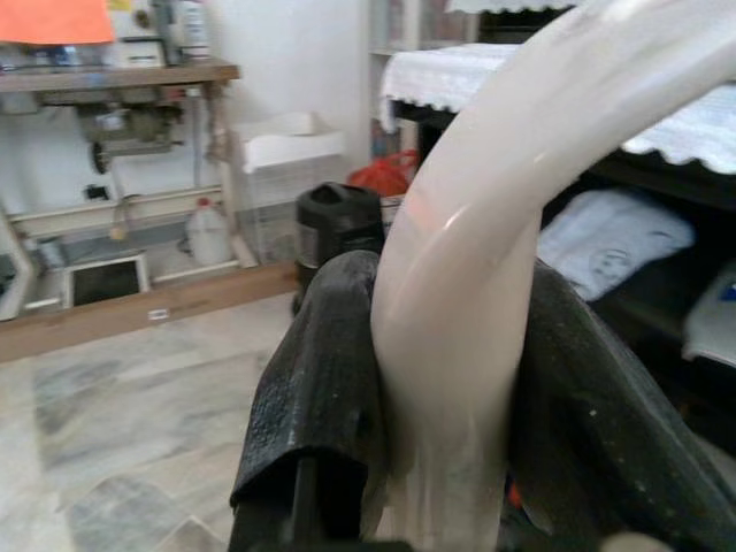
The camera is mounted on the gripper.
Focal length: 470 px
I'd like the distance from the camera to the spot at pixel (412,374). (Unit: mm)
around 62 millimeters
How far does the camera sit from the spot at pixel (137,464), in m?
around 1.018 meters
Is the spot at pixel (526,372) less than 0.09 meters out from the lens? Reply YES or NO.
YES
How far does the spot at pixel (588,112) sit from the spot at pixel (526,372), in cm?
around 4.3 centimeters
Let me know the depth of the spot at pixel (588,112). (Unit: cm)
around 7.5 centimeters
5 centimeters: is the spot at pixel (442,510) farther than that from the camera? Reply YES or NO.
YES
